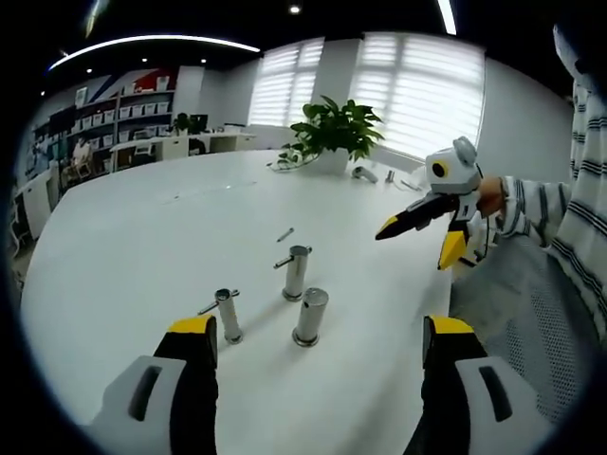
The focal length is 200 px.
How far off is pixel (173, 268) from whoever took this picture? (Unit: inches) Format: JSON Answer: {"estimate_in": 8.5}
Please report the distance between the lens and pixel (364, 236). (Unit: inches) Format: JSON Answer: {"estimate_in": 15.5}
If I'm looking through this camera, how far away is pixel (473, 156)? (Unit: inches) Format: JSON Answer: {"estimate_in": 7.9}
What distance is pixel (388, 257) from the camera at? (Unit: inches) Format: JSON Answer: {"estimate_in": 13.5}
